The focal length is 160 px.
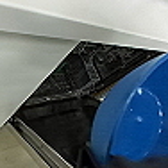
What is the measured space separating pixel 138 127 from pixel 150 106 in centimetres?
3.1

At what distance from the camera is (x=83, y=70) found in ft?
3.119

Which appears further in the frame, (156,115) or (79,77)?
(79,77)

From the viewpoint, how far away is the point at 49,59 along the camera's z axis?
1.260 ft

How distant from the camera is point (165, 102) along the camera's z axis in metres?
0.218

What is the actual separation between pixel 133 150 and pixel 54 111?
0.668 meters

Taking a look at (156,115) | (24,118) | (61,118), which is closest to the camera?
(156,115)

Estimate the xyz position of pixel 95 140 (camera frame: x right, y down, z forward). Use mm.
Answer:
(9, 45, 130)

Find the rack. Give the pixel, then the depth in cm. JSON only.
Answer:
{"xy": [93, 72], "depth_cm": 94.6}

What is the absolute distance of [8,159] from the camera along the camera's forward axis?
0.862m

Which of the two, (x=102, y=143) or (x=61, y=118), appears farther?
(x=61, y=118)

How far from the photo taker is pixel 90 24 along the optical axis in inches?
10.22

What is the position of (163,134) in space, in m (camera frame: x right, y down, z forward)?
(0.101, 0.066, 0.223)

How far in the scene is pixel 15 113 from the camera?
2.186 ft

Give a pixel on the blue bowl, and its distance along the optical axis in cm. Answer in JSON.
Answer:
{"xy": [165, 108], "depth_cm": 22.0}

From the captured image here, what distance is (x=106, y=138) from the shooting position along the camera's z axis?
0.117 metres

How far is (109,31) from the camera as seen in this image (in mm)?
296

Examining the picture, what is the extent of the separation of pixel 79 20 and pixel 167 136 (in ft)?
0.649

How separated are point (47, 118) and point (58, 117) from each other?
6.9cm
